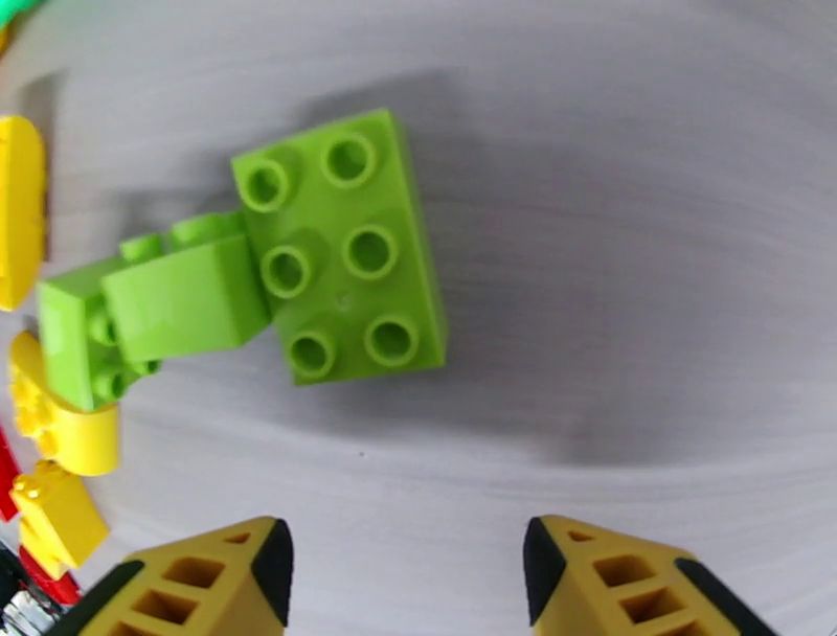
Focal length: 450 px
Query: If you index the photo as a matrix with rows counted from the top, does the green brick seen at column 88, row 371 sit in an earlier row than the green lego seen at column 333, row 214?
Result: no
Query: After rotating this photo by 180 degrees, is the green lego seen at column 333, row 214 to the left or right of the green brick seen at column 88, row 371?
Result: left
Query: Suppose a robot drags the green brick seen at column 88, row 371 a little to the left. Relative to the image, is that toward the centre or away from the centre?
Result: away from the centre
